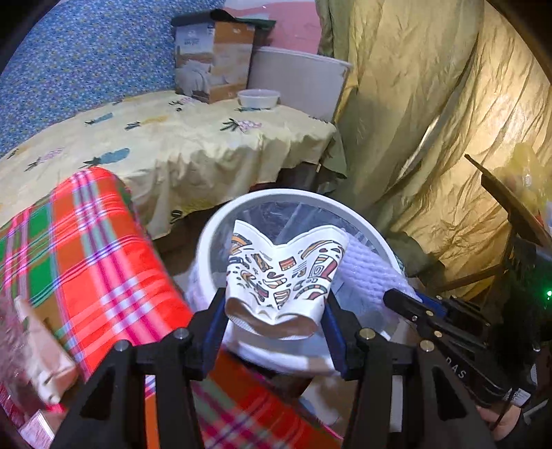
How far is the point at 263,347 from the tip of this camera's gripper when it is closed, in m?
0.054

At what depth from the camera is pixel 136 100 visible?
834 millimetres

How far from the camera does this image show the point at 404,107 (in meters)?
0.580

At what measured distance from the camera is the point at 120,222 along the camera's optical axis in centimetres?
20.4

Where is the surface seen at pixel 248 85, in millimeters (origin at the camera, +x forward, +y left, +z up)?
(1097, 158, 974)

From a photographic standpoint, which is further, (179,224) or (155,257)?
(179,224)

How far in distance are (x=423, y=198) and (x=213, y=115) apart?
1.020m

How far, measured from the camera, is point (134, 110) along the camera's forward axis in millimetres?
746

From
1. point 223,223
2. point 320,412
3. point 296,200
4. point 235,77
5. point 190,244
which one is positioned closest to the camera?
point 223,223

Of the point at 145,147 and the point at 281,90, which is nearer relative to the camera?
the point at 145,147

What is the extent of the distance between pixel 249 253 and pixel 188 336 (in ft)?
0.194

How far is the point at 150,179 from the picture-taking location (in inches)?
16.87

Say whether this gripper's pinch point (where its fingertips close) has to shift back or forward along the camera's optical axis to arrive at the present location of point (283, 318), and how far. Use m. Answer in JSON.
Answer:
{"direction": "back", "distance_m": 0.034}

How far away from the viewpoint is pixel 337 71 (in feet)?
2.421

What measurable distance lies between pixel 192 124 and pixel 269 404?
2.568 feet

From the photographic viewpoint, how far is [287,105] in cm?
101.5

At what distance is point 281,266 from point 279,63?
4.139 feet

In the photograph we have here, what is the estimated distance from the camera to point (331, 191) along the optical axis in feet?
3.470

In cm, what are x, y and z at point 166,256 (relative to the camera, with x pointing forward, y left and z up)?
(66.6, 36.7, -6.4)

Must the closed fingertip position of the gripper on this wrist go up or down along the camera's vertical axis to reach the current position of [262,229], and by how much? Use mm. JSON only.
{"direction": "up", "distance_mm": 48}

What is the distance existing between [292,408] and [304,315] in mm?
114

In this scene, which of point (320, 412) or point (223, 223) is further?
point (320, 412)

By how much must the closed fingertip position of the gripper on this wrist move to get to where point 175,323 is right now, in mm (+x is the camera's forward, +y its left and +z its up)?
(17, 78, -34)

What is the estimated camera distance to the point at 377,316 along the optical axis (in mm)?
178

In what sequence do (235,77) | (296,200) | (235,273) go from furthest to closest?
(235,77) → (296,200) → (235,273)

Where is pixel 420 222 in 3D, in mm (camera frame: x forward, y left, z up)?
(887, -749, 77)

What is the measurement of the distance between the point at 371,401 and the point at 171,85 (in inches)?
62.35
